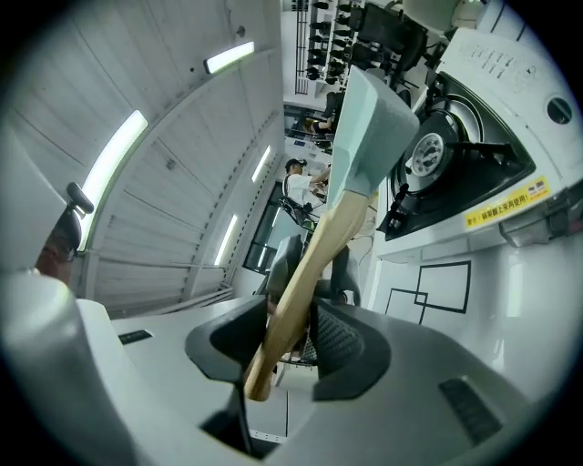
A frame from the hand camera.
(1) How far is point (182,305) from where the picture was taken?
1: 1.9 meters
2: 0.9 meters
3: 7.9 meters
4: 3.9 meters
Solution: 1
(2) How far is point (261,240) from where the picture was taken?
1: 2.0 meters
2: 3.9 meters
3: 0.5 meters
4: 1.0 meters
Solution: 2
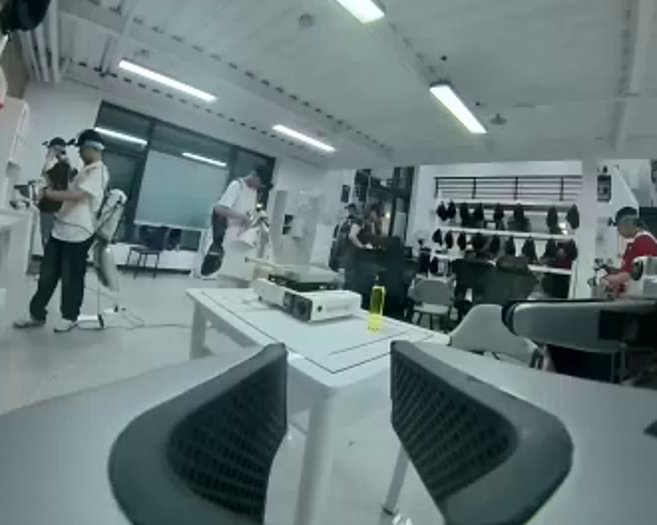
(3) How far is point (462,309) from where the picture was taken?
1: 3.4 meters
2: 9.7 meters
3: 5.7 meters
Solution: 1
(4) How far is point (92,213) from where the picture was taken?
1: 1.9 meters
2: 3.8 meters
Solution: 1
